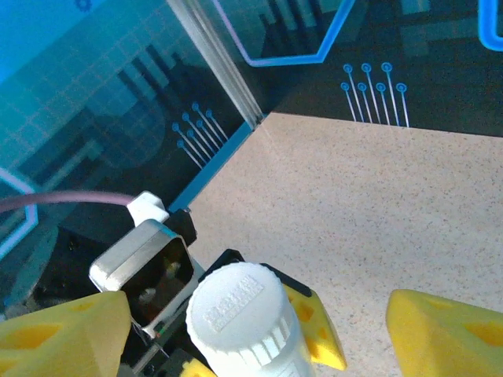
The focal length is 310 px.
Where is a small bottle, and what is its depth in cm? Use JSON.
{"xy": [244, 326], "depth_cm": 10.8}
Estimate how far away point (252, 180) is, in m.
0.683
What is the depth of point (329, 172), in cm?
58.7
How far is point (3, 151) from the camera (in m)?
0.546
